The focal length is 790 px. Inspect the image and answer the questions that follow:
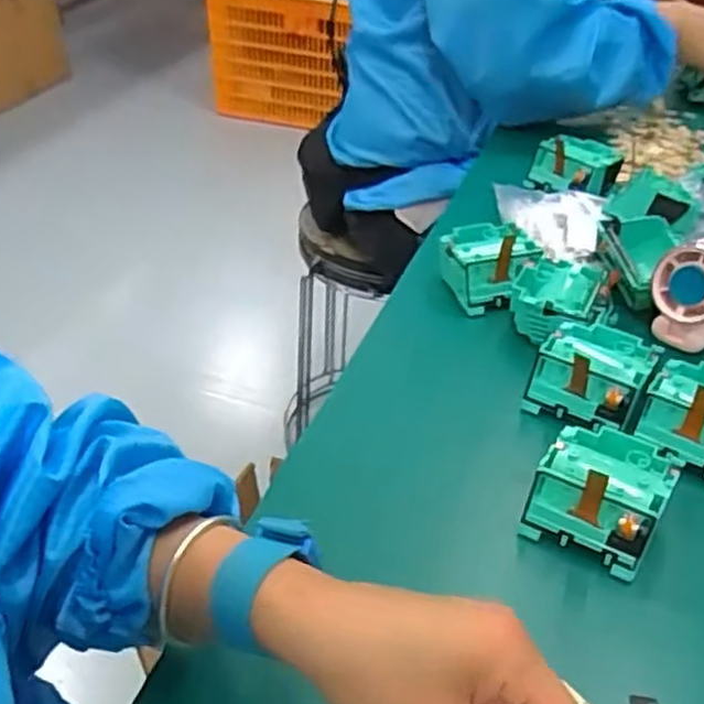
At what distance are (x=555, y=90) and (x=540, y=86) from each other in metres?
0.02

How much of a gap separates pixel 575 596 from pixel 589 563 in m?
0.03

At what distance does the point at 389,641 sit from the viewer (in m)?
0.27

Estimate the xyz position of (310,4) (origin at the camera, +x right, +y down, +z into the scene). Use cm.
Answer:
(-11.2, -100.9, 256.7)

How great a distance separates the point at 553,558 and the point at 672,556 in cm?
7.7

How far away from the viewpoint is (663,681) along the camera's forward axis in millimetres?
393

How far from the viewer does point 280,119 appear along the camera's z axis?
2828mm

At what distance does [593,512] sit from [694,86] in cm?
81.9

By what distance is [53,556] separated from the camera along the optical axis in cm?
32.4

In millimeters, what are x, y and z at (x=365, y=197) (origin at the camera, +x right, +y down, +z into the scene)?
(23, -193, 1086)

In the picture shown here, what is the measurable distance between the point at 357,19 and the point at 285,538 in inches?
33.81

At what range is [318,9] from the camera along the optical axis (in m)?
2.56

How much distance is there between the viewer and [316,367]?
1.47 meters

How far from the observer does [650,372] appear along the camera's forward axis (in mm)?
523

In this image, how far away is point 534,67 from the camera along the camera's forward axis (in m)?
0.90

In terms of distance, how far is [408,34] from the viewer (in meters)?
0.99

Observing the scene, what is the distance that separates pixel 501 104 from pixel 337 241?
0.36m

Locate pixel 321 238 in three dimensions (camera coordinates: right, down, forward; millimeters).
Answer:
(-42, -163, 1257)
